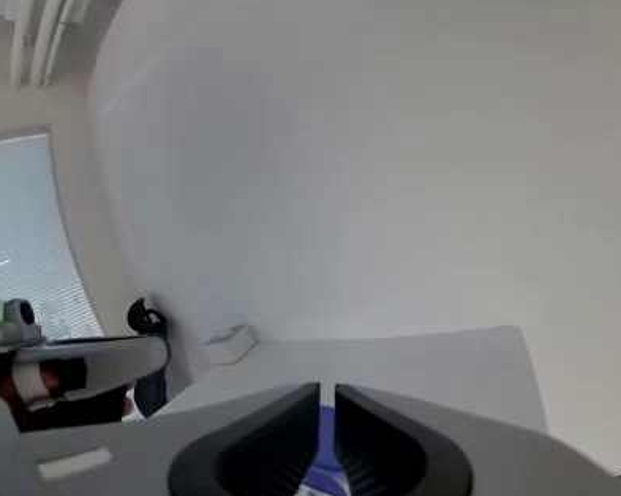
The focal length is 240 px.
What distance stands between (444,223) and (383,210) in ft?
0.37

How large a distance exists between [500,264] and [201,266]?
81.9 centimetres

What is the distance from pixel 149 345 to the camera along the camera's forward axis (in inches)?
5.70

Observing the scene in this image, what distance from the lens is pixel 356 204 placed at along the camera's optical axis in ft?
1.47

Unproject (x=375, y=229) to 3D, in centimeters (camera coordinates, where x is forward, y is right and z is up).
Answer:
(44.1, 12.2, 3.6)

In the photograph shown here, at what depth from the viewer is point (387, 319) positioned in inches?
18.76

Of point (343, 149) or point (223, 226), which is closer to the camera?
point (343, 149)

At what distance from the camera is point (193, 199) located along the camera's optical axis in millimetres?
707

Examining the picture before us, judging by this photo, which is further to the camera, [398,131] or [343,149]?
[343,149]

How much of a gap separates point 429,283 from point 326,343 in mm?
303

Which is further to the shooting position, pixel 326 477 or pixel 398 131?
pixel 398 131

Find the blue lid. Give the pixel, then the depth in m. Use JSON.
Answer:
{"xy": [324, 463], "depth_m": 0.196}

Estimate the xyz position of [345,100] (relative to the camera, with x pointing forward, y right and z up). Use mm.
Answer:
(402, 60, 273)

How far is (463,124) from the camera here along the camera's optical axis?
12.36 inches

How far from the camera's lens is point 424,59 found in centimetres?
31.4

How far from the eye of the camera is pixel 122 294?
1.21m

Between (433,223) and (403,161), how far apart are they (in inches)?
4.66

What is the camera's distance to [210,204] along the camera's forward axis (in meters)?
0.67
